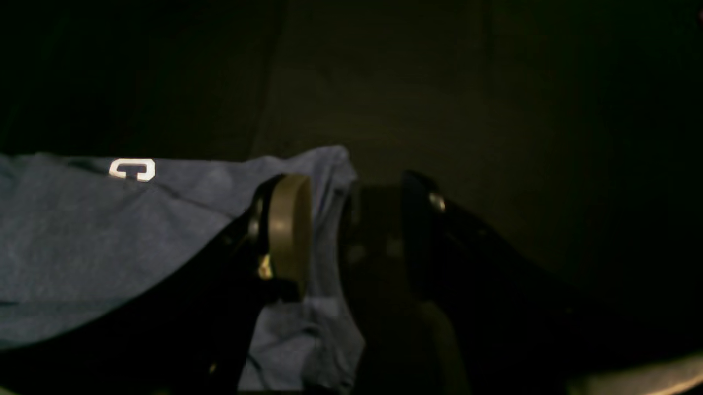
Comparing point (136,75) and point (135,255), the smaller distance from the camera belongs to point (135,255).
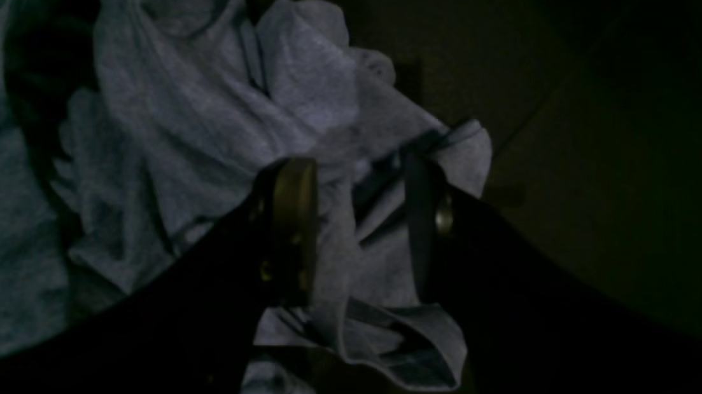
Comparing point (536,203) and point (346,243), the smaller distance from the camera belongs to point (346,243).
